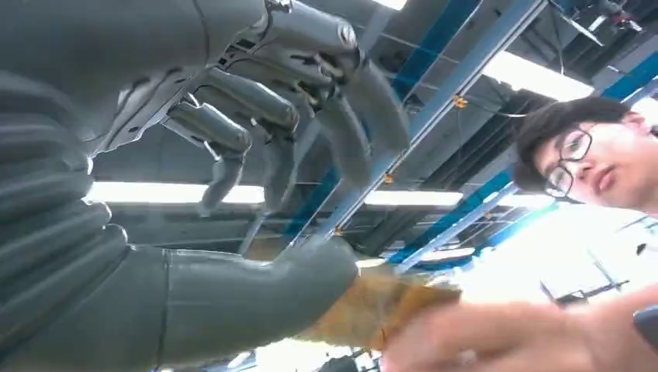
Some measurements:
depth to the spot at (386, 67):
2.41 m.
